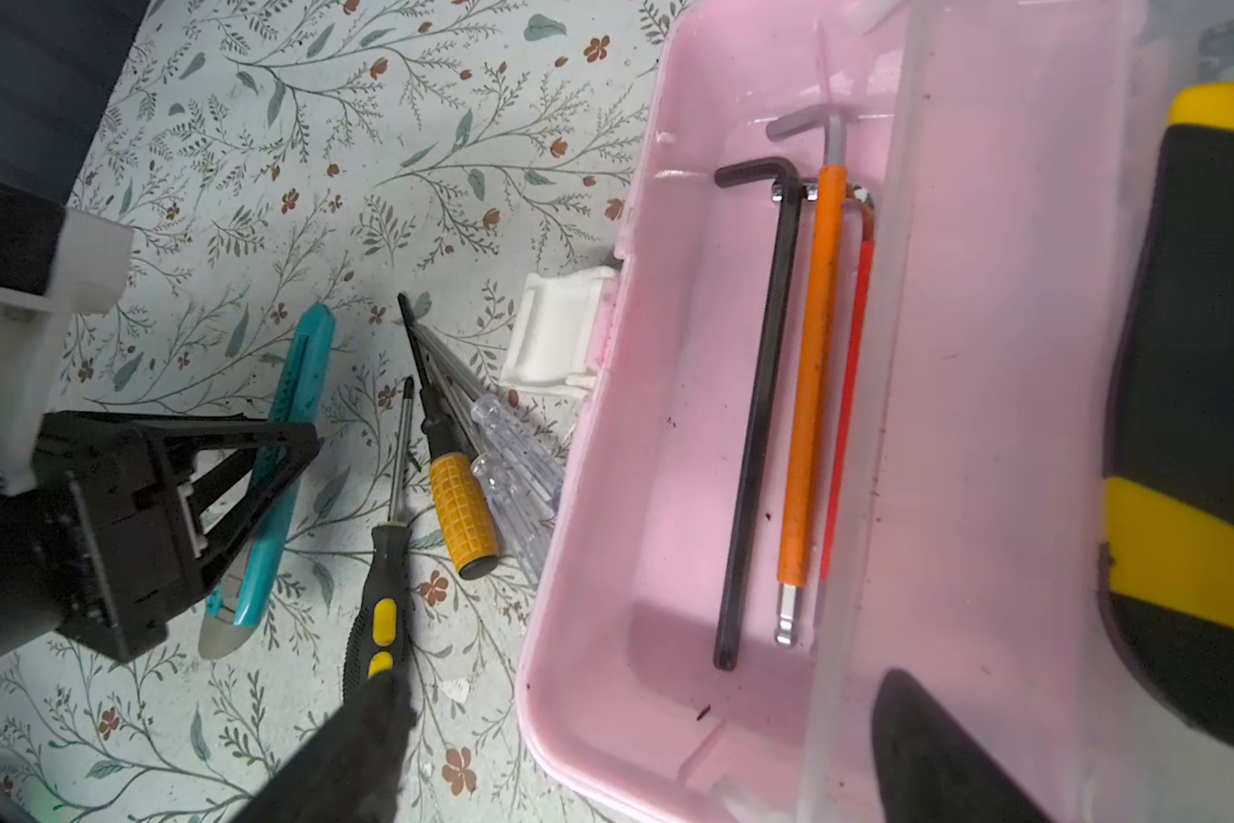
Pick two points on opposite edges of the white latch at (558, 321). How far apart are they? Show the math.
Actual span ≈ 4.8 cm
Edge pixels: (545, 394), (568, 273)
Span in pixels = √((568 - 545)² + (394 - 273)²) = 123 px
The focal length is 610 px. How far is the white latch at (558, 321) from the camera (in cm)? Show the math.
Distance from the camera = focal length · actual span / span in pixels = 610 · 4.8 / 123 = 23.8 cm
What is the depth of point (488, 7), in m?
0.398
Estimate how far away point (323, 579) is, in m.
0.326
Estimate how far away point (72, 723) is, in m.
0.367
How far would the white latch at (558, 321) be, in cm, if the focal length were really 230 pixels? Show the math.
Distance from the camera = focal length · actual span / span in pixels = 230 · 4.8 / 123 = 9.0 cm
